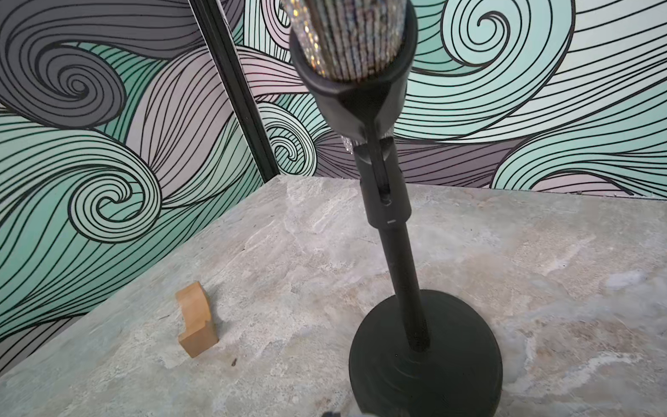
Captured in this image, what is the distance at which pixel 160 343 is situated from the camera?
26.8 cm

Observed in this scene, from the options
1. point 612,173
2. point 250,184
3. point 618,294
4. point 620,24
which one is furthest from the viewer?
point 250,184

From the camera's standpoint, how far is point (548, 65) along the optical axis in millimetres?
264

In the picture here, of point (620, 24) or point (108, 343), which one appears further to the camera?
point (108, 343)

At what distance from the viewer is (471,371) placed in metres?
0.169

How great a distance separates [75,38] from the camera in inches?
14.11

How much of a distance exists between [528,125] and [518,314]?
204mm

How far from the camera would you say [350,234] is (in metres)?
0.304

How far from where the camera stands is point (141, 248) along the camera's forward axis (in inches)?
17.24

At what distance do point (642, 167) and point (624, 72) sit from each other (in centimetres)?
8.9

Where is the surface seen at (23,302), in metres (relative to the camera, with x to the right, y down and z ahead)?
(-0.345, 0.099, 0.356)

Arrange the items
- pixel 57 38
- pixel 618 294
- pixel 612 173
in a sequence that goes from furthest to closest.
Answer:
pixel 57 38 > pixel 612 173 > pixel 618 294

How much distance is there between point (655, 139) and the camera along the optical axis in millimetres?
240

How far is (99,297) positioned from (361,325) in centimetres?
38.0

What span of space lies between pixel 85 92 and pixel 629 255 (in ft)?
1.878

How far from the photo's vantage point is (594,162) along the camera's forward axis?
274 millimetres

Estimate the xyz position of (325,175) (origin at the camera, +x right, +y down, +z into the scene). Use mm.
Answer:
(-10, -50, 463)

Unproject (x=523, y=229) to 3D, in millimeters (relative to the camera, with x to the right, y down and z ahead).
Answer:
(172, 18, 244)

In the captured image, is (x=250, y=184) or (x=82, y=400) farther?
(x=250, y=184)

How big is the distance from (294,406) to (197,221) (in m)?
0.371

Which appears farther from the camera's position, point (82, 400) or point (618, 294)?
point (82, 400)

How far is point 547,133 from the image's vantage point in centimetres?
28.7

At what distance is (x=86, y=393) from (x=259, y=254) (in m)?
0.166
